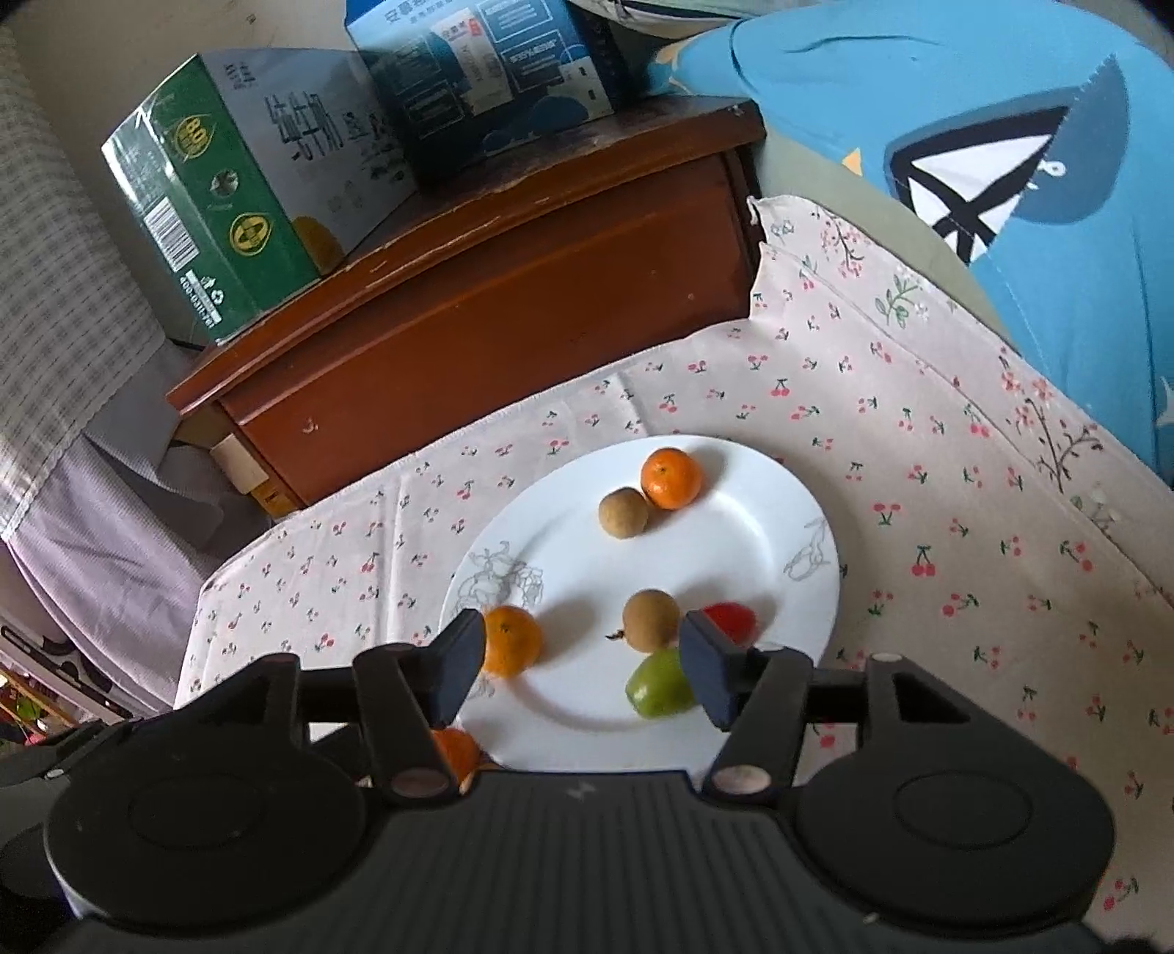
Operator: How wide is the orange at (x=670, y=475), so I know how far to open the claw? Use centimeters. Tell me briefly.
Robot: About 3.3 cm, judging by the image.
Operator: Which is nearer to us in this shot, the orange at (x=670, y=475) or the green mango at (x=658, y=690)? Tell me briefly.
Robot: Closer: the green mango
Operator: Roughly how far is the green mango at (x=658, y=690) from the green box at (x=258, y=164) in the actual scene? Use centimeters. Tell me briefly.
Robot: Straight line: 38.1 cm.
